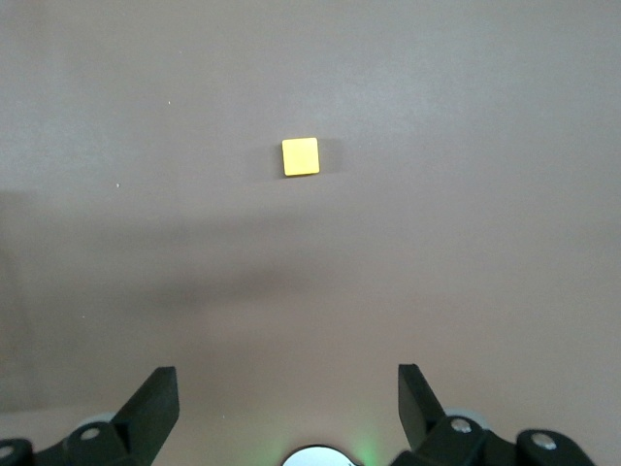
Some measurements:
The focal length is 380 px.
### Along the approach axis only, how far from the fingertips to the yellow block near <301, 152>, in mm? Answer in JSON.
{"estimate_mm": 398}

